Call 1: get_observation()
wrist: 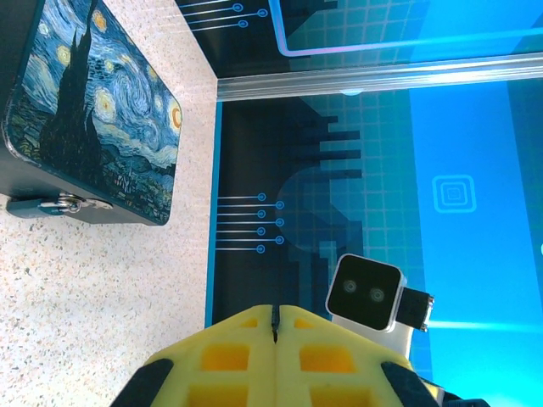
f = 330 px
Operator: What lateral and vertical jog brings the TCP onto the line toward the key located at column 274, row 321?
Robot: 0.0 cm to the left; 1.1 cm up
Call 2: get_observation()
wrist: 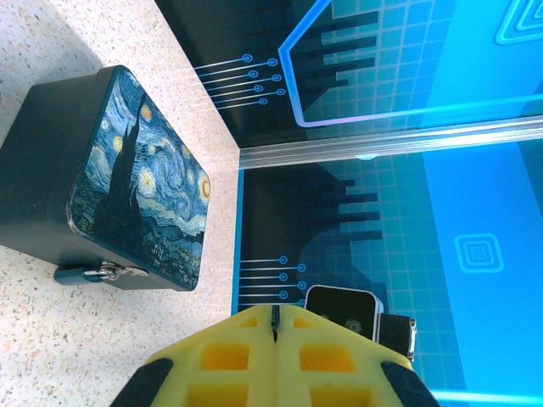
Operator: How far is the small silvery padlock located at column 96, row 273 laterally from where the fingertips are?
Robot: 13.6 cm to the left
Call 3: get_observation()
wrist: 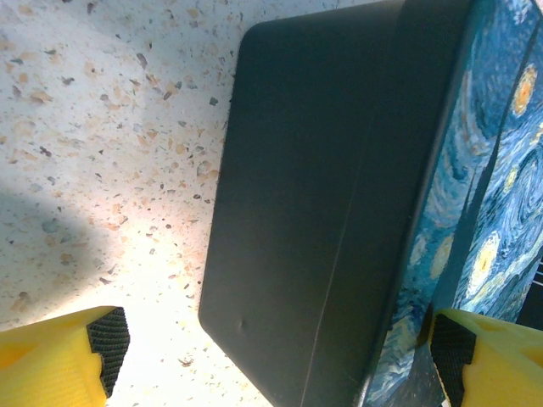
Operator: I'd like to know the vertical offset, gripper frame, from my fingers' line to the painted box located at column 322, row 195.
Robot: 3.7 cm up
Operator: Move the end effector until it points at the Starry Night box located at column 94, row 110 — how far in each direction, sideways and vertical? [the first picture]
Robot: 11.8 cm to the left; 3.0 cm up
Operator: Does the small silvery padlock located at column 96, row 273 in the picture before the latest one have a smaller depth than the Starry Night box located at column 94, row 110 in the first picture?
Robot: no
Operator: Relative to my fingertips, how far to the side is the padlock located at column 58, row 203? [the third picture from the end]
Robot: 15.2 cm to the left
